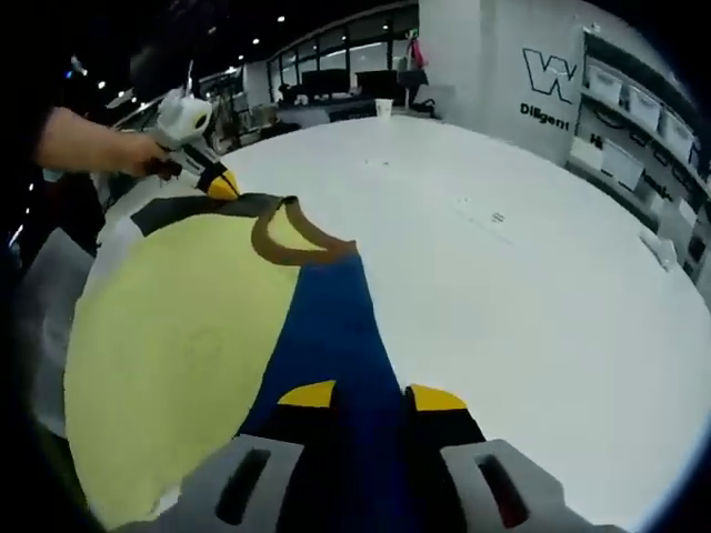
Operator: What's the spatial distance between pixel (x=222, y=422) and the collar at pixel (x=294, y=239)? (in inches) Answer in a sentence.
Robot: Measured point to point, pixel (x=222, y=422) and the collar at pixel (x=294, y=239) are 6.5 inches apart.
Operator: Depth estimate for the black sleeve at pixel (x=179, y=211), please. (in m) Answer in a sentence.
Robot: The distance between the lens and the black sleeve at pixel (x=179, y=211) is 0.294 meters.
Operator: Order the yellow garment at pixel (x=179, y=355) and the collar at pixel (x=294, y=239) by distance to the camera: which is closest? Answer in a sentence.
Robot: Of the yellow garment at pixel (x=179, y=355) and the collar at pixel (x=294, y=239), the camera is closer to the yellow garment.
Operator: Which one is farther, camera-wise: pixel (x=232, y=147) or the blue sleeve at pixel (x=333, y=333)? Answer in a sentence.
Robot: Of pixel (x=232, y=147) and the blue sleeve at pixel (x=333, y=333), the camera is farther from pixel (x=232, y=147).
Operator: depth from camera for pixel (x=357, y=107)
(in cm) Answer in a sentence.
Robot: Relative to the camera, pixel (x=357, y=107) sits at a depth of 183.5 centimeters.
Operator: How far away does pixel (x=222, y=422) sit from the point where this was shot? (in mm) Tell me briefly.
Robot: From the lens, pixel (x=222, y=422) is about 98 millimeters away.
